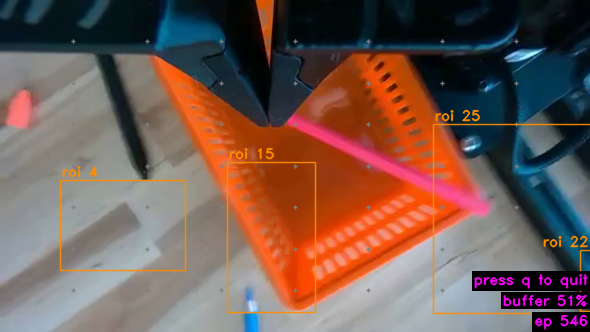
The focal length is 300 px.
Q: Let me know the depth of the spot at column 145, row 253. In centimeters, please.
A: Around 20.8 centimeters.
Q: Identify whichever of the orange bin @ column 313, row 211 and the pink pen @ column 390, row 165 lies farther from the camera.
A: The orange bin.
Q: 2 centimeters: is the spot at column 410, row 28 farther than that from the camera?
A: Yes.
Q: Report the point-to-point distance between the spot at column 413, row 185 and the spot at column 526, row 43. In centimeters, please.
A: Around 10.1 centimeters.
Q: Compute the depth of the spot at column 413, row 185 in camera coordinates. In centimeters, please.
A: Around 20.5 centimeters.
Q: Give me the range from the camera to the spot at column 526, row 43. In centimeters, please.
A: Around 15.4 centimeters.
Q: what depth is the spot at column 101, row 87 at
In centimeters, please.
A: Around 21.1 centimeters.
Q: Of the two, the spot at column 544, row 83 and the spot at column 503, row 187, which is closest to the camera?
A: The spot at column 544, row 83.
